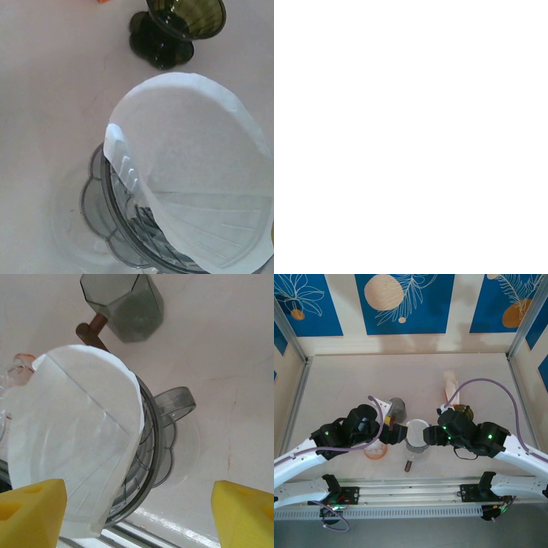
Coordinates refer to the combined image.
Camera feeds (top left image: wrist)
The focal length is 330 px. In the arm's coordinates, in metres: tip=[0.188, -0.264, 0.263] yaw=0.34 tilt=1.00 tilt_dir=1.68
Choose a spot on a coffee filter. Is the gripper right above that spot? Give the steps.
Coffee filter: at (193, 160)
Spot straight below the gripper: (40, 262)
Gap right in the picture ~ 0.071 m
Gap up in the picture ~ 0.050 m
Picture right, in the arm's axes = (cos(yaw), sin(yaw)) = (cos(0.34), sin(0.34)) = (0.943, 0.333)
Picture up, in the arm's axes = (-sin(yaw), cos(yaw)) = (-0.333, 0.943)
Move = gap right * picture right + gap up * picture up = 0.071 * (0.943, 0.333) + 0.050 * (-0.333, 0.943) = (0.050, 0.071) m
Goal = tip + move = (0.188, -0.264) + (0.050, 0.071) = (0.238, -0.193) m
Length of the move = sqrt(0.050**2 + 0.071**2) = 0.087 m
Lined up (within 0.02 m)? 0.087 >= 0.02, so no
